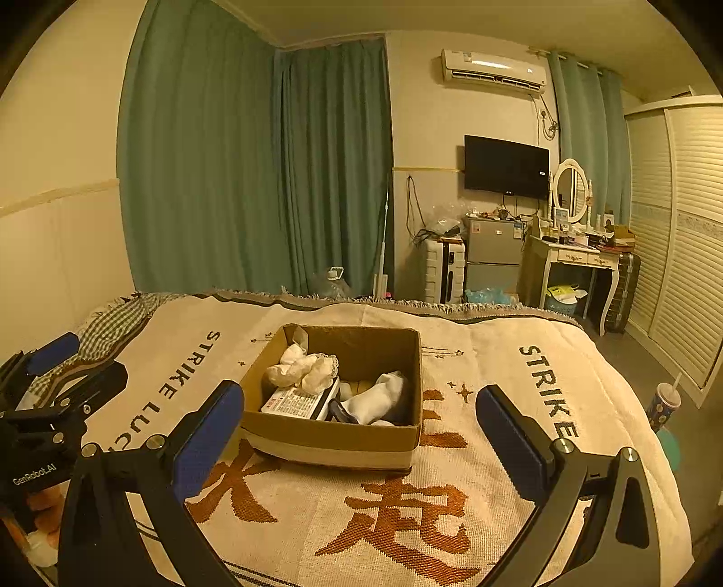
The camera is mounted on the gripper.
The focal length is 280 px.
Determine whether the small fridge at (492, 252) or the open cardboard box at (334, 435) is closer to the camera.
open cardboard box

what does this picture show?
A bedroom seen from behind gripper jaws, with an open cardboard box of white items on a cream bed cover, and green curtains, a wall TV, a small fridge and a dressing table in the background.

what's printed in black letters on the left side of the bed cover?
STRIKE LUCK

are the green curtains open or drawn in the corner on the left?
The curtains in the left corner are drawn shut.

